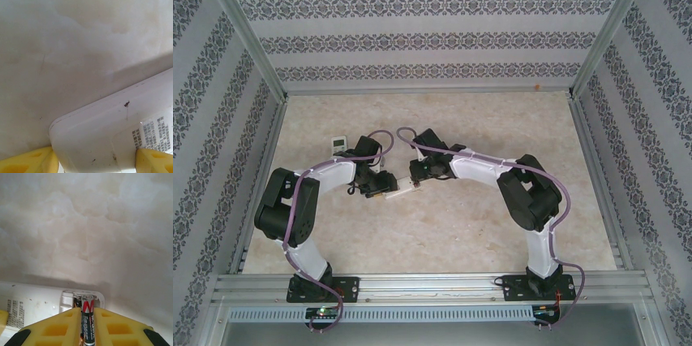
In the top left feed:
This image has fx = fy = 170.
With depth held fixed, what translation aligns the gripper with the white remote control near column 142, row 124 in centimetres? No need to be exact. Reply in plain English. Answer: 2 cm to the right and 2 cm up, then it's aligned.
